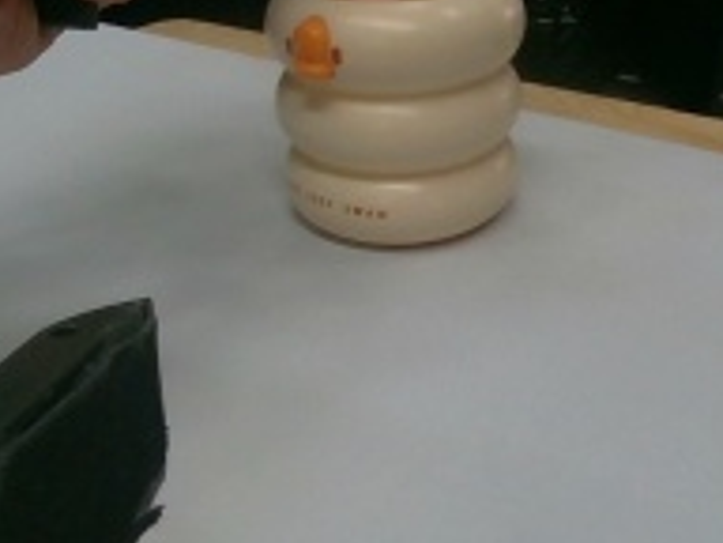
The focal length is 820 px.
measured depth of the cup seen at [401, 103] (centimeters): 30.8
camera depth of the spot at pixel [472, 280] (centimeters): 31.8
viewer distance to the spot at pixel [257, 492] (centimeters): 23.3
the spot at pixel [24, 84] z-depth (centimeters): 55.3
